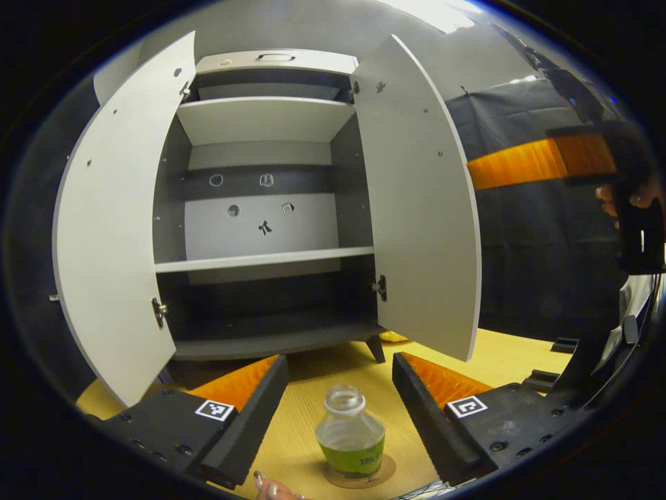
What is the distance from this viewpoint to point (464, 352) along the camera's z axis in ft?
0.830

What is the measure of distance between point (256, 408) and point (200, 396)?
0.098ft

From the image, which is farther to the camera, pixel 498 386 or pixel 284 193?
pixel 284 193

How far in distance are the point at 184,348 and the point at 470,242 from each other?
0.556 meters

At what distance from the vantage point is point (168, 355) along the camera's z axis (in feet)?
0.922

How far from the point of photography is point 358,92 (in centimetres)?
45.7

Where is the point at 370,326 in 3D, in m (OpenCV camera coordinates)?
(0.087, 0.202, 0.481)

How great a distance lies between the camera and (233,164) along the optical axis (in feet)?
2.072

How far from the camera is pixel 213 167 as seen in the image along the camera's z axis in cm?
60.9

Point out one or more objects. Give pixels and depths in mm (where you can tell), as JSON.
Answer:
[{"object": "coaster", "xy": [359, 478]}, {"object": "cabinet", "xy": [266, 208], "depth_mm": 669}, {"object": "bottle", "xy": [350, 435]}, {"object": "counter", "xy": [504, 351], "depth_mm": 406}]

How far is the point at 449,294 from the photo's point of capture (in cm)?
28.7

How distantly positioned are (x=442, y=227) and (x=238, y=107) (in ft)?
1.929

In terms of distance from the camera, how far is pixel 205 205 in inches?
23.91

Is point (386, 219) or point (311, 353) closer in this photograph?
point (386, 219)

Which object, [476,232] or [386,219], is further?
[386,219]

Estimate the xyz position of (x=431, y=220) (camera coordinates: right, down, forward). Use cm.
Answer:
(14.9, -5.1, 31.2)

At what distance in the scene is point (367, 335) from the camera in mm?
456

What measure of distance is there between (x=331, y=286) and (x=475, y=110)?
50.07 inches
